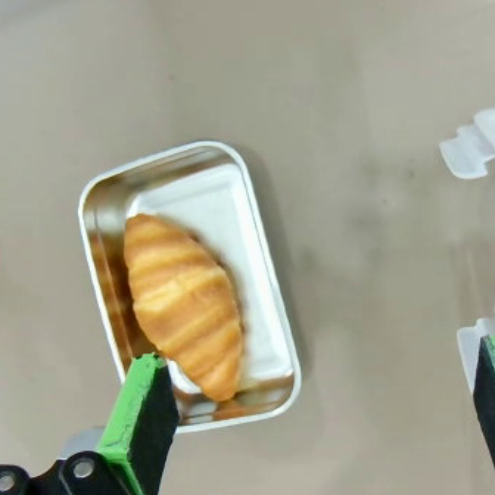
Q: I'm curious how long the golden-brown bread roll located at 186,308 is. A rough figure will do. Spell it out.
A: five inches
Q: Distance of the golden-brown bread roll located at 186,308 from the lens? A rough figure will do. Spell it out.
A: fourteen inches
Q: Tell me the width of the golden-brown bread roll located at 186,308 in the real world. A rough figure will do. Spell it out.
A: three inches
